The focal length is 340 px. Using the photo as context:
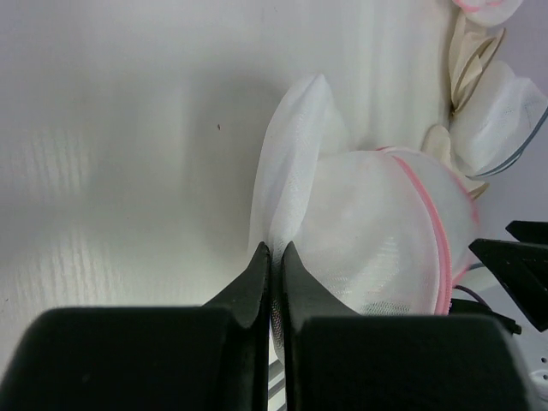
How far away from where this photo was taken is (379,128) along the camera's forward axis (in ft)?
1.31

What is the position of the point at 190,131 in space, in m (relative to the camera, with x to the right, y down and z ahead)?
(-0.053, -0.046, 0.203)

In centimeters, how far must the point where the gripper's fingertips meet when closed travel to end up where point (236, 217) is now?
9.9

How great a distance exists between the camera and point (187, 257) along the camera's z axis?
0.704ft

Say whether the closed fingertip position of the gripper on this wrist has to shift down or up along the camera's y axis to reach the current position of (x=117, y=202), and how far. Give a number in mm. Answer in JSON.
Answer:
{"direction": "up", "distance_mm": 21}

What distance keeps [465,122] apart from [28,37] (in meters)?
0.60

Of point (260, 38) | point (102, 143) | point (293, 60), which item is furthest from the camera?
point (293, 60)

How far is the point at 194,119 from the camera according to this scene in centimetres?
20.4

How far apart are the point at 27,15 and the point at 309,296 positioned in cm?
15.7

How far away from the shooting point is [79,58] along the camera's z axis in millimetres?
151

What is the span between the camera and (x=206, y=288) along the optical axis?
0.757 ft

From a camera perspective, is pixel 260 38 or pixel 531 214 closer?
pixel 260 38

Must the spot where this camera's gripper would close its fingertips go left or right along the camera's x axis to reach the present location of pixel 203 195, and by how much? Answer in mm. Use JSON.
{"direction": "left", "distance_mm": 47}

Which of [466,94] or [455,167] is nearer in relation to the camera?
[466,94]

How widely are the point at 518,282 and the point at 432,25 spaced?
15.74 inches

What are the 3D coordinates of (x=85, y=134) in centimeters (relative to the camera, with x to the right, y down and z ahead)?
(-9.2, -3.4, 15.8)

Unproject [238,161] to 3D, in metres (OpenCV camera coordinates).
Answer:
(-0.028, -0.032, 0.237)

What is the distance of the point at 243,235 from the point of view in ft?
0.82

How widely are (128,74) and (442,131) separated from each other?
51.0 cm

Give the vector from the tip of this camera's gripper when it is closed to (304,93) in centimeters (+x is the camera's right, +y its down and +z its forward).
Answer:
(1.5, -7.6, 1.9)

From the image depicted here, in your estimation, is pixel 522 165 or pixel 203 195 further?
pixel 522 165

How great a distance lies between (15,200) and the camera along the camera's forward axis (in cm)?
14.1

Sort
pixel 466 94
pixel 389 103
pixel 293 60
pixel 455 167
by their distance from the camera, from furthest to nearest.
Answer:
pixel 455 167, pixel 466 94, pixel 389 103, pixel 293 60

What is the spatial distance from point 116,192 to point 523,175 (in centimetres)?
69.4

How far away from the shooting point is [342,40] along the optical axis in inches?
12.34

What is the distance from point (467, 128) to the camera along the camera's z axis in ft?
1.82

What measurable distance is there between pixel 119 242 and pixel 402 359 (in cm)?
17.7
